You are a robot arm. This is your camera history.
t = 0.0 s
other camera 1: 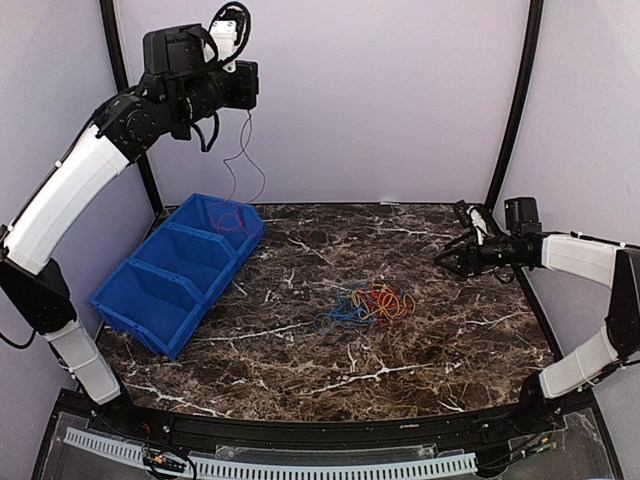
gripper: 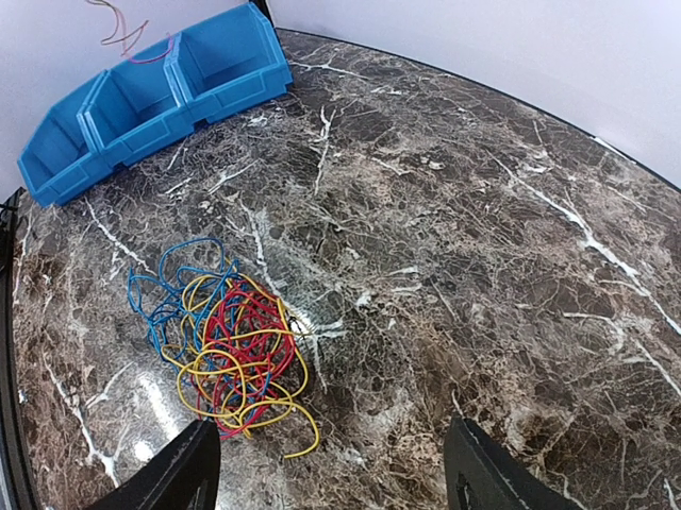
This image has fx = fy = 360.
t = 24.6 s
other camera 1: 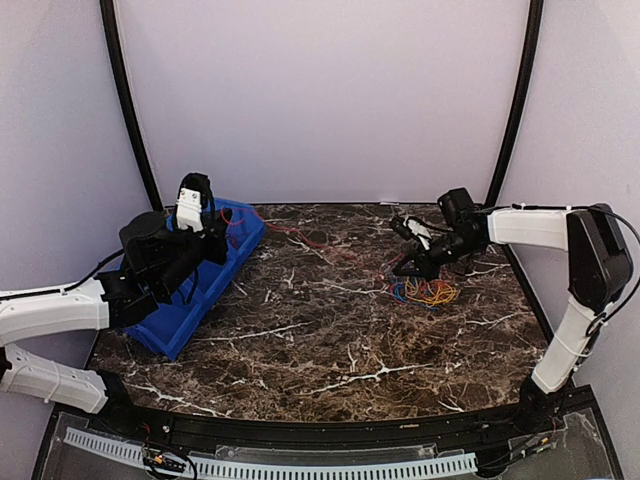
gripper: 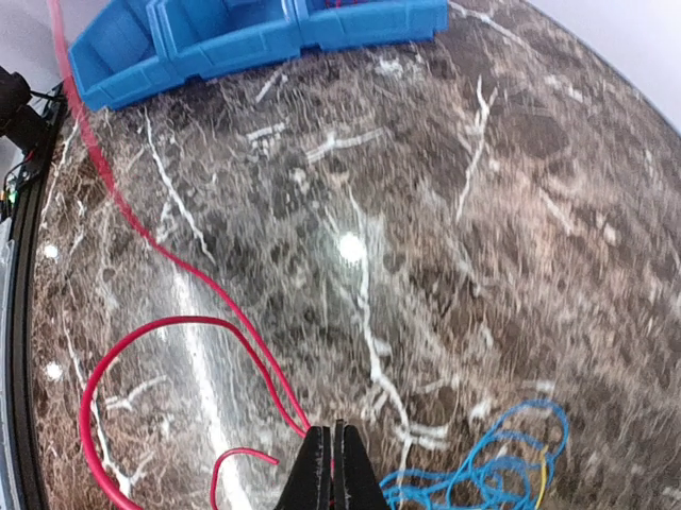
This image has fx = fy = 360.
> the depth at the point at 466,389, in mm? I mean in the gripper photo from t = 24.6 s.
approx. 203 mm
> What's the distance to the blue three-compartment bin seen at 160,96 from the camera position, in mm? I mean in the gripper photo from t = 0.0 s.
approx. 616 mm
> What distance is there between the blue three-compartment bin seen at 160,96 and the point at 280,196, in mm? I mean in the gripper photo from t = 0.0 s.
approx. 447 mm
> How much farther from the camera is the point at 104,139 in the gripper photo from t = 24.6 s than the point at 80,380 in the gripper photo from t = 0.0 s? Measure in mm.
104 mm
